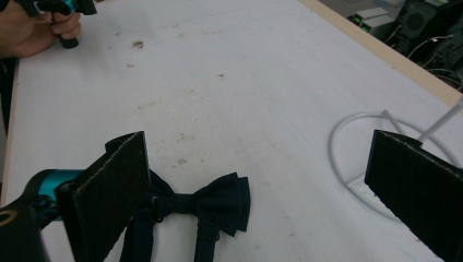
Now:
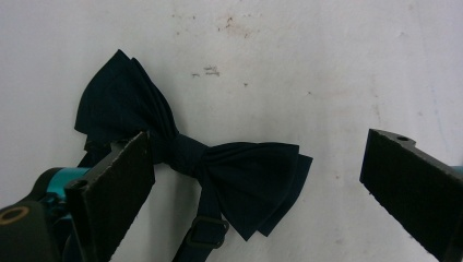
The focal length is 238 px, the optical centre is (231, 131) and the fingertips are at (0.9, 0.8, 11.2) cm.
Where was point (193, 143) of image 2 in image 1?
[185, 196]
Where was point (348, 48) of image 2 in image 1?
[246, 124]
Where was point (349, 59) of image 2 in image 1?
[249, 129]
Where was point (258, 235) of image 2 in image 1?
[240, 232]
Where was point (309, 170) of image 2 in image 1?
[249, 184]
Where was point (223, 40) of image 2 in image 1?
[182, 145]
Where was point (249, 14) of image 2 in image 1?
[191, 129]
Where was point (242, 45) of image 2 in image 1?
[193, 143]
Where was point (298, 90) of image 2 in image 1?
[230, 152]
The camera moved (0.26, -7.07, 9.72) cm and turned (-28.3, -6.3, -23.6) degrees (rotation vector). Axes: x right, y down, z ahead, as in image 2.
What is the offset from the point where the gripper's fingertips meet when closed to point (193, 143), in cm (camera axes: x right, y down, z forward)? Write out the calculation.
In image 1: (185, 196)
Lens distortion: small
Corrected for the turn = (185, 196) rotated by (28.3, 6.3, 23.6) degrees = (214, 61)
Disparity in y = 61 - 143 = -82 px
Pixels from centre = 61 - 131 = -70 px
Depth = (focal length · move down - pixels from centre · move ahead) / disparity = (238 · (-7.07) - (-70) · 9.72) / (-82) = (-1682.66 - (-680.4)) / (-82) = -1002.26 / (-82) = 12.2 cm
Right of the camera = (x - centre x) · depth / focal length = (193 - 231) · 12.2 / 238 = -1.9 cm
Down from the camera = (y - centre y) · depth / focal length = (143 - 131) · 12.2 / 238 = 0.6 cm
From the fingertips = (right, down, depth) - fingertips = (-1.9, 0.6, 12.2) - (0.9, 0.8, 11.2) = (-2.8, -0.2, 1.0) cm
If I closed now, would that point be between the fingertips? maybe
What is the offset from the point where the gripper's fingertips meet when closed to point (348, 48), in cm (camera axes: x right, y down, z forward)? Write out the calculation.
In image 1: (246, 124)
Lens distortion: small
Corrected for the turn = (246, 124) rotated by (28.3, 6.3, 23.6) degrees = (305, 11)
Disparity in x = 305 - 348 = -43 px
Pixels from centre = 305 - 231 = 74 px
Depth = (focal length · move right - pixels from centre · move ahead) / disparity = (238 · 0.26 - 74 · 9.72) / (-43) = (61.88 - 719.28) / (-43) = -657.4 / (-43) = 15.3 cm
Right of the camera = (x - centre x) · depth / focal length = (348 - 231) · 15.3 / 238 = 7.5 cm
Down from the camera = (y - centre y) · depth / focal length = (48 - 131) · 15.3 / 238 = -5.3 cm
From the fingertips = (right, down, depth) - fingertips = (7.5, -5.3, 15.3) - (0.9, 0.8, 11.2) = (6.6, -6.1, 4.1) cm
If I closed now, would that point be between the fingertips? no
